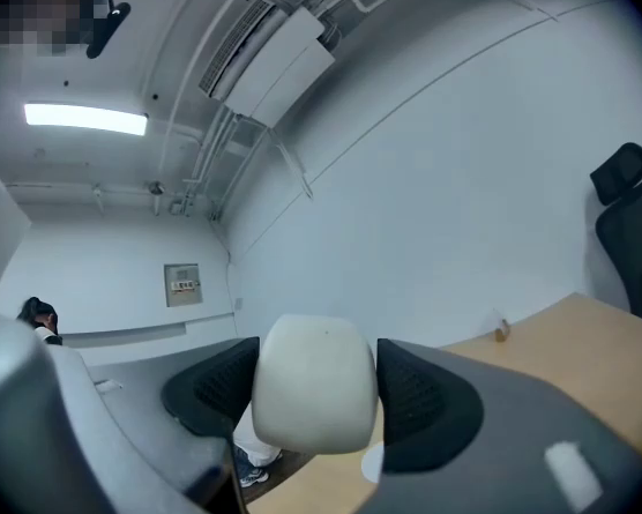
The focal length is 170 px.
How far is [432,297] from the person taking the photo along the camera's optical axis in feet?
2.550

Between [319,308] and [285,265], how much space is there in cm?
49.6

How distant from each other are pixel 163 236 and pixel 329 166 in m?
2.187

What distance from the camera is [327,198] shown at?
1.207 meters

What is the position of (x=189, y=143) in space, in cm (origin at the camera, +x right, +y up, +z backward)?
(-140.3, 121.8, -141.8)

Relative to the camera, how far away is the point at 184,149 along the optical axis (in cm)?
142.9

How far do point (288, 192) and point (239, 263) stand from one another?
1.197 metres

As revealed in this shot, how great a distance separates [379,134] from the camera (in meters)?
0.931

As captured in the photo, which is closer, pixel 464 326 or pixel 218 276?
pixel 464 326

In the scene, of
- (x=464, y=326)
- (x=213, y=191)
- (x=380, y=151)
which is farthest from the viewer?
(x=213, y=191)

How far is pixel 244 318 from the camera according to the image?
2090mm

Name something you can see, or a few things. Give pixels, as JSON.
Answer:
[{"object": "plate", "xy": [371, 466]}, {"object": "table", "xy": [553, 341]}]

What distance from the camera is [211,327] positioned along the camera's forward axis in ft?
6.044

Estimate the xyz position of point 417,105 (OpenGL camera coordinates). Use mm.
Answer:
(566, 889, -759)

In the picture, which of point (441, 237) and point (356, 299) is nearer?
point (441, 237)

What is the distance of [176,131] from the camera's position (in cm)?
115.7

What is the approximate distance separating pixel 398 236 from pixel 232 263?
6.985 ft

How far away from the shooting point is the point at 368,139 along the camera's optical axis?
978 mm
